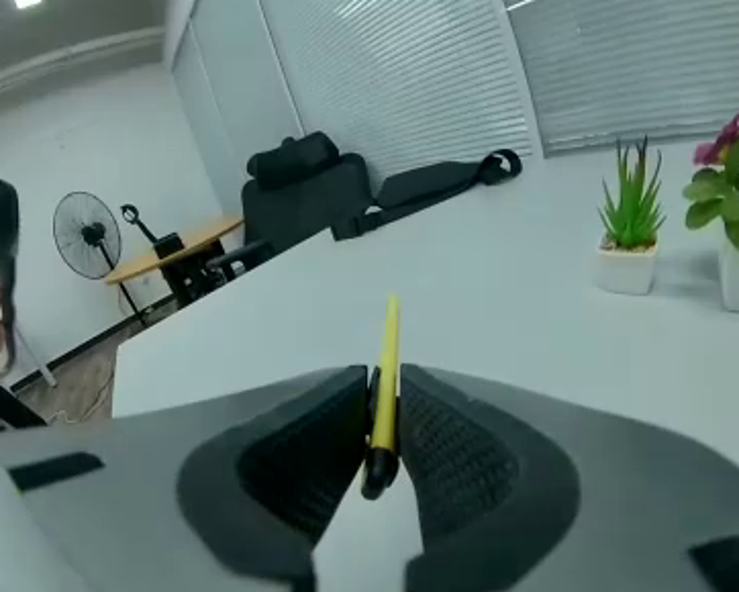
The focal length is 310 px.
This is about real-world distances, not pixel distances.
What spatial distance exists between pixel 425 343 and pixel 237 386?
0.208 metres

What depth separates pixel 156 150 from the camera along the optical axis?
2.634 metres

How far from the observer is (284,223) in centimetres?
121.7

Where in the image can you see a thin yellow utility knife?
[382,376]

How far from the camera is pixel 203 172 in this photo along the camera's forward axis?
116.72 inches

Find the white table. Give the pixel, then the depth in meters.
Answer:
[590,356], 0.202 meters

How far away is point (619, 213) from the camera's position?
0.207 metres

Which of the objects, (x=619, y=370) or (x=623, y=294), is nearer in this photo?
(x=619, y=370)

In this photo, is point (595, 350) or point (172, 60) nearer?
point (595, 350)

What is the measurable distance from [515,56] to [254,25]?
138.4 cm

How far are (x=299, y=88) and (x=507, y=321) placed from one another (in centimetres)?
141.8

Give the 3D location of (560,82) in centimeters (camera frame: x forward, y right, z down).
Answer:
(54.0, 46.2, -48.7)

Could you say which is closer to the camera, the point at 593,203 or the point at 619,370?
the point at 619,370

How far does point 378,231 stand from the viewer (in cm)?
63.1

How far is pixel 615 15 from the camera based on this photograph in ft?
1.177

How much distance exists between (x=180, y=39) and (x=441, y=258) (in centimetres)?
306.3

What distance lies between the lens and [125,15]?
6.078 ft

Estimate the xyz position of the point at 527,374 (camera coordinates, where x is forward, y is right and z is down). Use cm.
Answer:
(21.7, 11.5, 6.2)

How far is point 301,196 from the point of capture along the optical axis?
1200 mm
